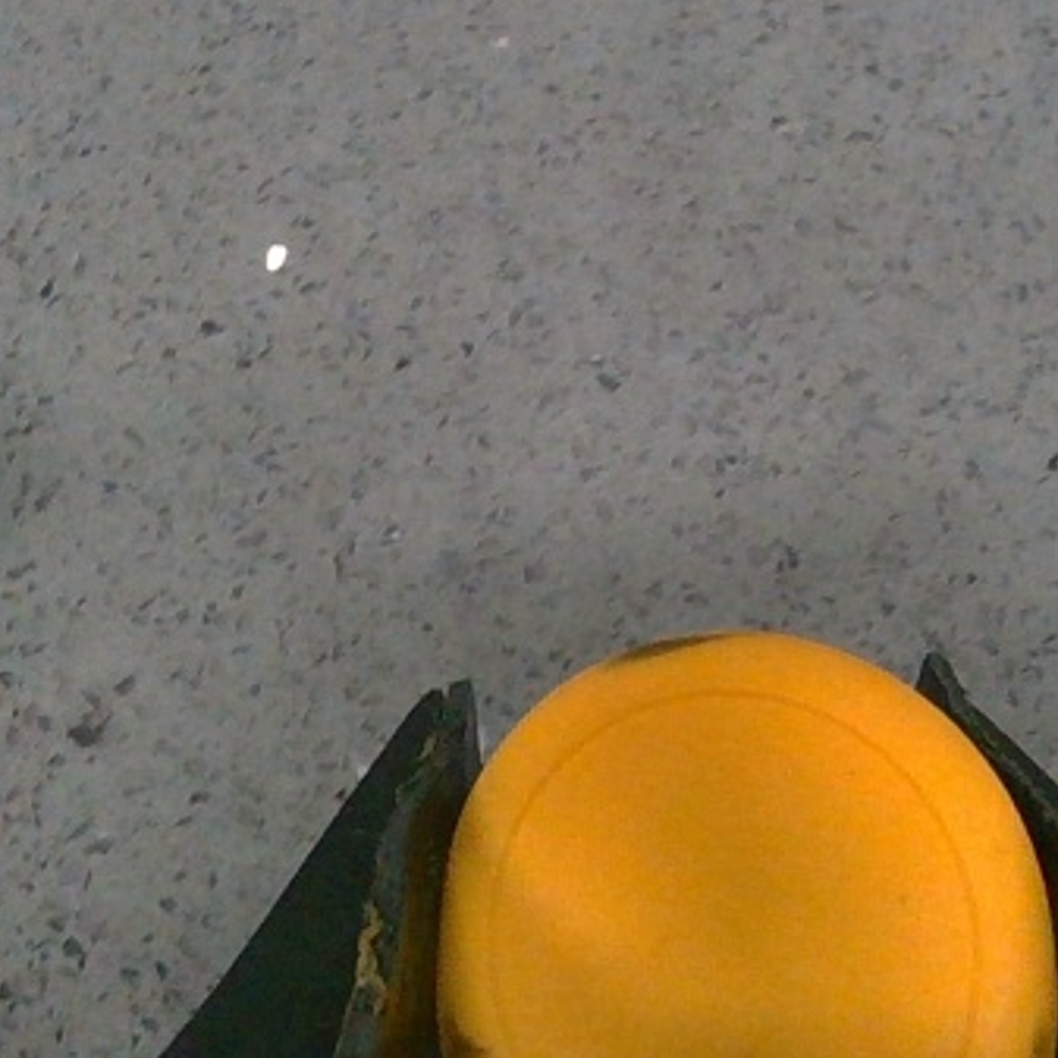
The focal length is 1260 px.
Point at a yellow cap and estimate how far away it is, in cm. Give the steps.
Location: (751, 937)
Opposite edges: (447, 910), (1047, 910)
Span in pixels = 1047 - 447 = 600 px
True span ≈ 3.5 cm
Distance from the camera = focal length × true span / span in pixels = 1260 × 3.5 / 600 = 7.3 cm
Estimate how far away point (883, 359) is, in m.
0.20
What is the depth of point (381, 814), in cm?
7.9
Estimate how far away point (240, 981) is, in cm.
6.7
